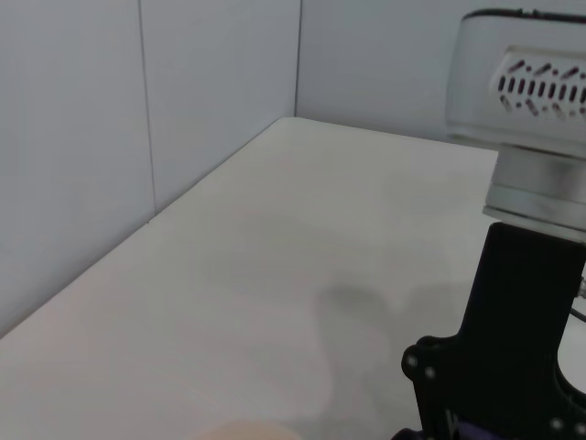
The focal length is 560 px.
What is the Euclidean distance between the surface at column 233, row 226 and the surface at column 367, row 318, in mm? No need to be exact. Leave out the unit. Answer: 186
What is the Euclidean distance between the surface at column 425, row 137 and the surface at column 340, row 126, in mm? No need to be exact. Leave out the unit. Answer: 130
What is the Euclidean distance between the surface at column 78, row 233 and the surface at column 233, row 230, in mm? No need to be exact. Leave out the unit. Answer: 154
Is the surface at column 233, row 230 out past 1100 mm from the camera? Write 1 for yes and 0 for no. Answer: 0
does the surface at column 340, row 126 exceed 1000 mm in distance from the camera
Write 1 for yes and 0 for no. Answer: 0
